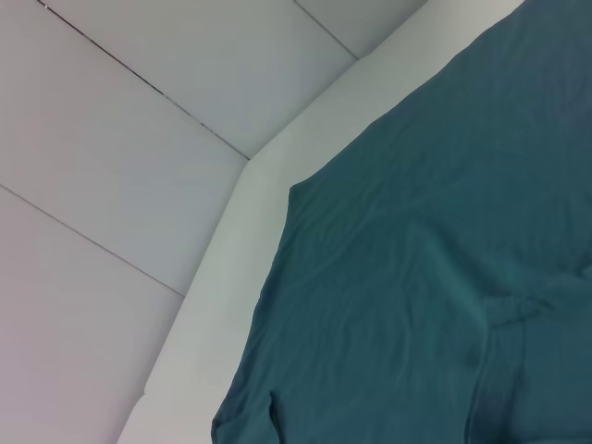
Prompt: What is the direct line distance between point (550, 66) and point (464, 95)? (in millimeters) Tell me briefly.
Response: As the crow flies, point (550, 66) to point (464, 95) is 113 mm.

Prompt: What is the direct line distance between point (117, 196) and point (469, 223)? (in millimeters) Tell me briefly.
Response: As the crow flies, point (117, 196) to point (469, 223) is 803 mm.

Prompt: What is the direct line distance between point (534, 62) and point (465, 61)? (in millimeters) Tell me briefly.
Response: As the crow flies, point (534, 62) to point (465, 61) is 129 mm.

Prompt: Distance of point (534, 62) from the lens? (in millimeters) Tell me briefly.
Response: In camera coordinates, point (534, 62) has a depth of 529 mm.

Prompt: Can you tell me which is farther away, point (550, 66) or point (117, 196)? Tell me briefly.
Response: Ranking point (550, 66) and point (117, 196) by depth, the farther comes out as point (117, 196).

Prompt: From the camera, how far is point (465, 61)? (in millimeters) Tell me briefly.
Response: The depth of point (465, 61) is 650 mm.

